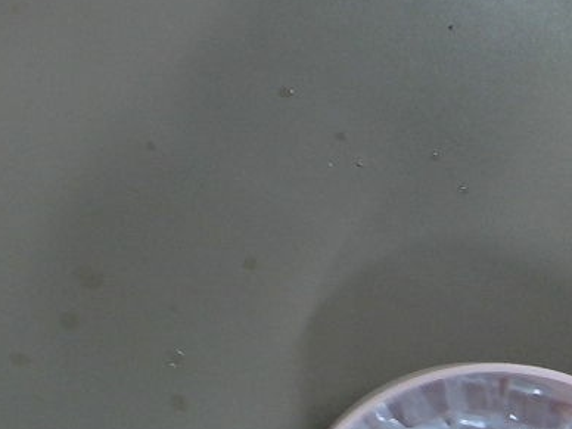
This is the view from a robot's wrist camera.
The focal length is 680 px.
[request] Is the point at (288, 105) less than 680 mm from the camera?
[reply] Yes
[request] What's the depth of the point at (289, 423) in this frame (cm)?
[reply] About 39.0 cm from the camera.
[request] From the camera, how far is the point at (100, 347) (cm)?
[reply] Close to 39.2 cm.
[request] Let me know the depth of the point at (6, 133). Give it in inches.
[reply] Maybe 15.5 in.
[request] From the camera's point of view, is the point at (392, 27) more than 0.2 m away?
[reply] Yes
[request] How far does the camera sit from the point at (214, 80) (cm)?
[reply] 39.1 cm.
